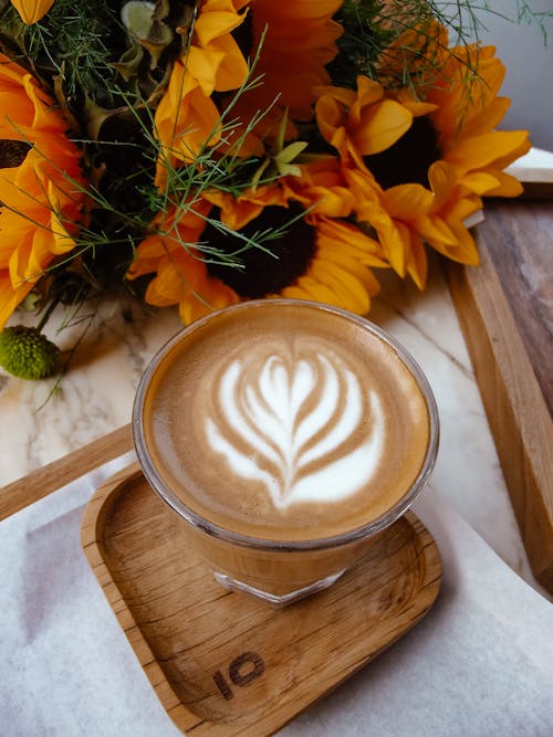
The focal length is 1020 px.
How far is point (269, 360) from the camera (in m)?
0.336
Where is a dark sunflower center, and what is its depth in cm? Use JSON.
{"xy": [261, 261], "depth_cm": 38.7}
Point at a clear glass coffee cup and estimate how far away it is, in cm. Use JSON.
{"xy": [285, 440], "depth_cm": 31.5}
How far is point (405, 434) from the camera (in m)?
0.317
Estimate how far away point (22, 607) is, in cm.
32.3
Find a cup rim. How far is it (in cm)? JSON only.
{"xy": [302, 543], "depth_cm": 28.3}
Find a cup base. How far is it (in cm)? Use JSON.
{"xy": [274, 596], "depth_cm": 32.5}
